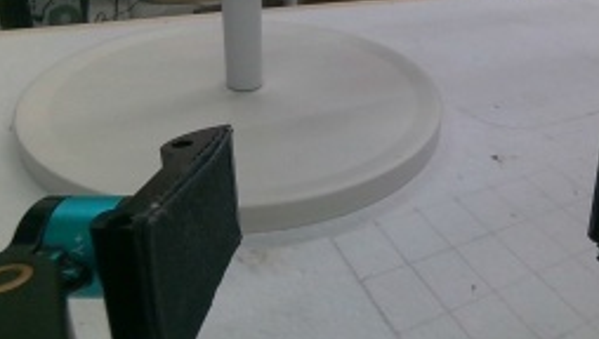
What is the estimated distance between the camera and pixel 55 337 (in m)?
0.06

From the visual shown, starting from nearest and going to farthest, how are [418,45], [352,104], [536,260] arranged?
1. [536,260]
2. [352,104]
3. [418,45]

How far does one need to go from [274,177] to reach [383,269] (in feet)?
0.19

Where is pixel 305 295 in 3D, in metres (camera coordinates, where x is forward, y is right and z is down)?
(0.174, 0.003, 0.042)

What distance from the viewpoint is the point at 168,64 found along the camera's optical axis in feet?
1.01

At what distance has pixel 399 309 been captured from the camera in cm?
16.8

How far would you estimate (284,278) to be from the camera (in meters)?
0.18

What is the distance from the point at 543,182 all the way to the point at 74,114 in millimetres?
224

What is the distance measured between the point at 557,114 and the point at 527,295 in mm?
154

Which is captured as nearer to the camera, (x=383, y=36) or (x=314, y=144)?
(x=314, y=144)

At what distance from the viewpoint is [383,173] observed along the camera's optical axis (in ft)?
0.70

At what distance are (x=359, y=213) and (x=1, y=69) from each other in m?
0.24

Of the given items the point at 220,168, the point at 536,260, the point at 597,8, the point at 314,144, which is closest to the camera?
the point at 220,168

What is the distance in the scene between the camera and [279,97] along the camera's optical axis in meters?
0.27

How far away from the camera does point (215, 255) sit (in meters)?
0.10

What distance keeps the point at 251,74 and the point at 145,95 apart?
5.5cm

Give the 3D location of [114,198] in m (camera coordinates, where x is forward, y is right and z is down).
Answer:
(0.087, -0.029, 0.005)

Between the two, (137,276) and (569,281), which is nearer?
(137,276)

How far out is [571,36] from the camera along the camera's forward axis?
0.40m

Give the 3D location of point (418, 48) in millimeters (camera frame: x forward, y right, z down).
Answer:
(368, 89, -90)

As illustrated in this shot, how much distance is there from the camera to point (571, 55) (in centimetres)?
36.4

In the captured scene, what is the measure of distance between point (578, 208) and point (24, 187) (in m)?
0.23

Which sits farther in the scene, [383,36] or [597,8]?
[597,8]
